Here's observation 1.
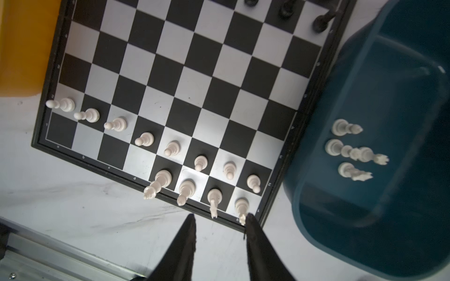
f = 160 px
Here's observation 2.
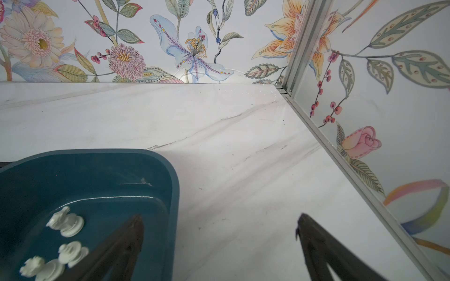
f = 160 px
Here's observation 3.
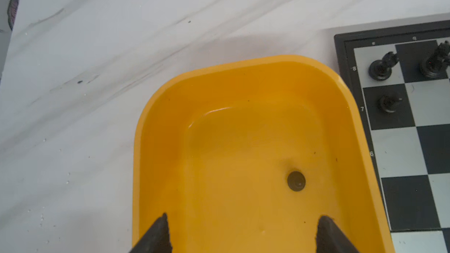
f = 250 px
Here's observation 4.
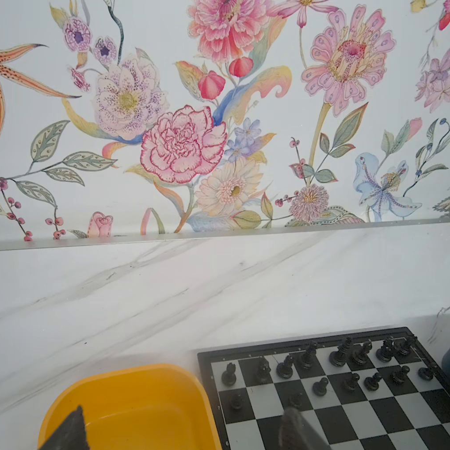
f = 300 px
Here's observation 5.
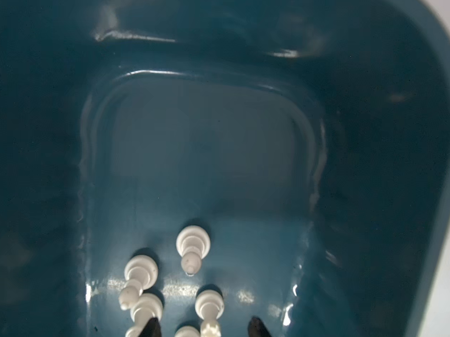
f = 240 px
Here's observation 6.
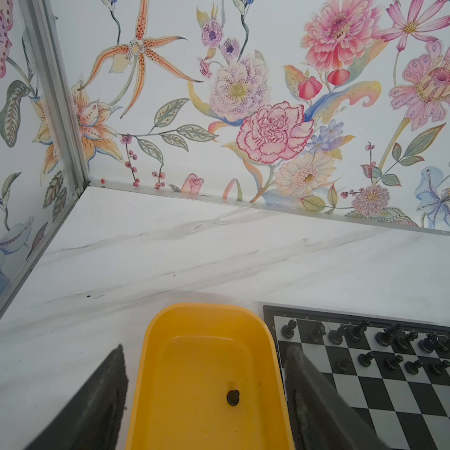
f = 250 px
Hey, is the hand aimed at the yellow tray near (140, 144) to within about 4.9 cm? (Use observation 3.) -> No
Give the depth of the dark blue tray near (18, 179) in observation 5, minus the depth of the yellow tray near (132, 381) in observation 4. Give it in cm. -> -23.2 cm
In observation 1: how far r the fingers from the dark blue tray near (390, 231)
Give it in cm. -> ~24.2 cm
